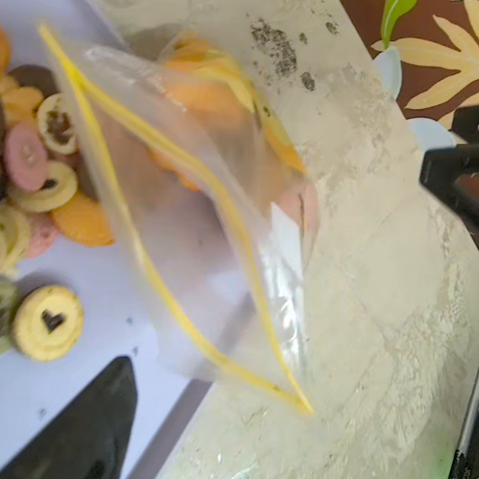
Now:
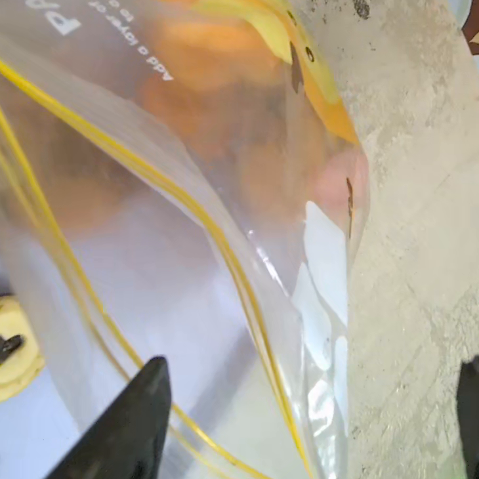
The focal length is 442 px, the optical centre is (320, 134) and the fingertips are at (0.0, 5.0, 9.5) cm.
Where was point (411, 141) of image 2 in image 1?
[355, 184]
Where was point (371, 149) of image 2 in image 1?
[322, 190]
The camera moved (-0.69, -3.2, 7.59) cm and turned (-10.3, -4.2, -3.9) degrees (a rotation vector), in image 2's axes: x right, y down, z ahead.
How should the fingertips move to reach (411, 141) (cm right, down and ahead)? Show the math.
Match in image 1: (355, 184)
Lens distortion: small, but non-square pixels can throw off triangulation
Depth by eye: about 35.0 cm
Right of the camera = (x - centre x) * depth / focal length = (411 - 320) * 35.0 / 442 = 7.2 cm
Down from the camera = (y - centre y) * depth / focal length = (141 - 134) * 35.0 / 442 = 0.6 cm
Offset = (right, down, depth) - fingertips = (7.2, 0.6, 35.0) - (0.0, 5.0, 9.5) = (7.2, -4.4, 25.5) cm
Is that point where the fingertips would close? no
